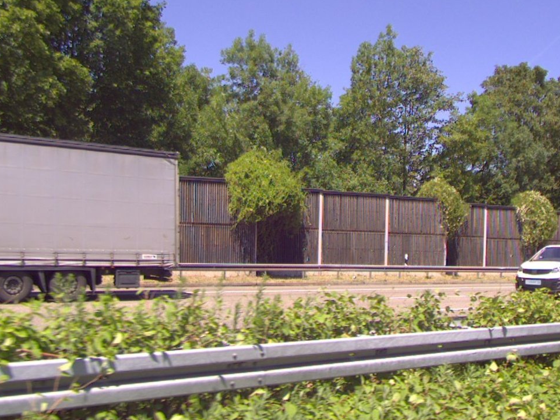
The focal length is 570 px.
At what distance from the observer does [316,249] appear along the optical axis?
29308mm

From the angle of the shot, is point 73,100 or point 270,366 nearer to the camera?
point 270,366

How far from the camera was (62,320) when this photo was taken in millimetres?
3823

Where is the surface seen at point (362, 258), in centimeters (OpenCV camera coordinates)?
(440, 248, 3038)

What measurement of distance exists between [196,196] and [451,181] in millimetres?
24493

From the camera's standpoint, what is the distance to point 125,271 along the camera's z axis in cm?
797

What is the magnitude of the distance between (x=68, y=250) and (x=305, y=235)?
71.5ft

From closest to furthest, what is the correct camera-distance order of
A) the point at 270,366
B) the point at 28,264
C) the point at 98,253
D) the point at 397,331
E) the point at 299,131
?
1. the point at 270,366
2. the point at 397,331
3. the point at 28,264
4. the point at 98,253
5. the point at 299,131

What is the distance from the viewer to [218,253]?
664 inches

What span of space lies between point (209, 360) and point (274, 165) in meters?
22.8

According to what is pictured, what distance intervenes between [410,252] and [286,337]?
28.0m

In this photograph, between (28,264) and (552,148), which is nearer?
(28,264)

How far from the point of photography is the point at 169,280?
155 inches

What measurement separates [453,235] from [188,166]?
22.7 metres

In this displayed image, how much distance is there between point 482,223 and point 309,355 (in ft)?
109

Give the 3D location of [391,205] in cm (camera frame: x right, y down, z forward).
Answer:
(607, -23, 3120)

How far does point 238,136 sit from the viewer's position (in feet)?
98.2

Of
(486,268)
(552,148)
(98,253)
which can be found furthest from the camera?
(552,148)

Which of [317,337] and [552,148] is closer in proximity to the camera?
[317,337]

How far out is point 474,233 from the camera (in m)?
35.2

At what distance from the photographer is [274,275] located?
25874 millimetres

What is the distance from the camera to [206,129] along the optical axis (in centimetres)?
2857

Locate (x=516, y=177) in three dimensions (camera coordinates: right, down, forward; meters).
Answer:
(16.13, -2.09, 39.52)
